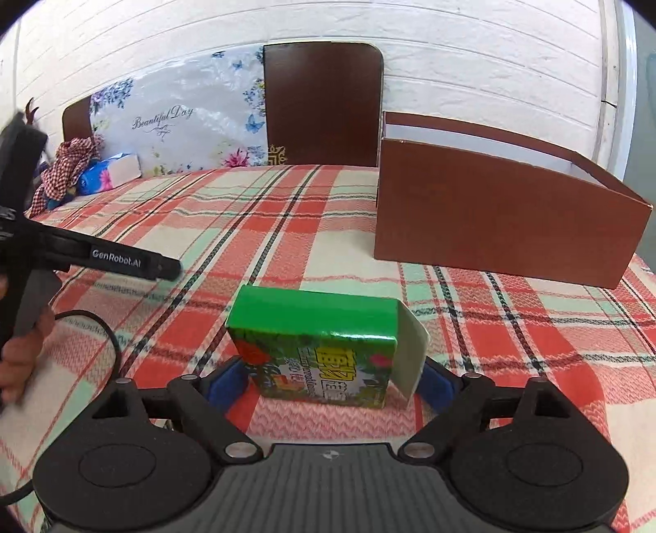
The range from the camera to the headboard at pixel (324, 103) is 18.1 in.
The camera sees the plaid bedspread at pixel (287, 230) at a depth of 11.9 in.
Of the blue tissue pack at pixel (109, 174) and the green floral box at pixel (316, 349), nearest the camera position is the green floral box.
